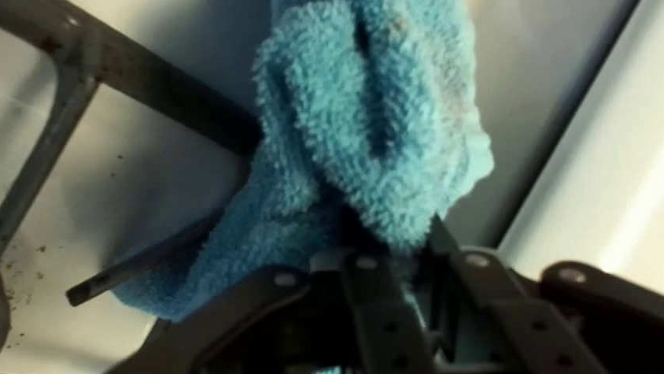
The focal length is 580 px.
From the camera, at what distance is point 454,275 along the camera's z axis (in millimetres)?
129

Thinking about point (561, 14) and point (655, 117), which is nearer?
point (655, 117)

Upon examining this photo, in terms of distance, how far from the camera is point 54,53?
18.3 cm

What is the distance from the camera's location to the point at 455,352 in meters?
0.132

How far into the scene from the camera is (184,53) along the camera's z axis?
8.65 inches

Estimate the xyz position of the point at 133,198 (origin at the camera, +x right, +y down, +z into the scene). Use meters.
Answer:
(-0.085, 0.005, 0.243)

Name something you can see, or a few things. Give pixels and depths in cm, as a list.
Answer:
- blue towel [329, 73]: 13.2 cm

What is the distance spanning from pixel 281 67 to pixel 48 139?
90mm

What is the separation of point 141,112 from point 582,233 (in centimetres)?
17.0

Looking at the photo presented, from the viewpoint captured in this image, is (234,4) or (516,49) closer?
(234,4)

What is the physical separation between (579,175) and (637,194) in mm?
19

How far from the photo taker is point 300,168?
137mm

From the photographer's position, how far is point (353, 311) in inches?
4.11

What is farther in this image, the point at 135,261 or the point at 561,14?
the point at 561,14

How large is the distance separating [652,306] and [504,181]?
0.138m

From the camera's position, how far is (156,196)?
24.8 cm

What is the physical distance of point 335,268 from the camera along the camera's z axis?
5.26 inches

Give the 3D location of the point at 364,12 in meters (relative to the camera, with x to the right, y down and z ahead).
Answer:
(0.008, -0.041, 0.135)
